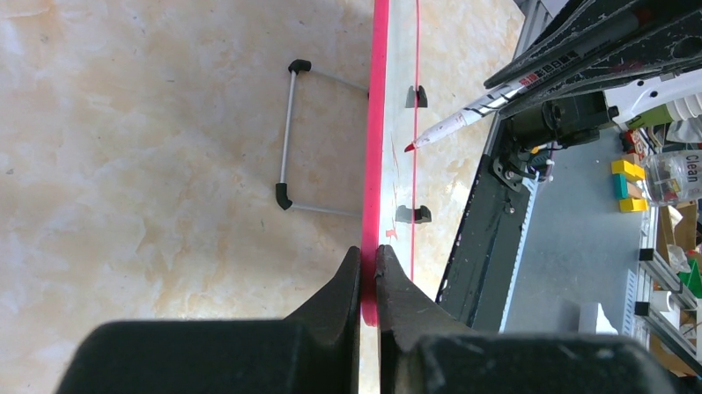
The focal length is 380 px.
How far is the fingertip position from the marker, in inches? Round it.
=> About 6 inches.
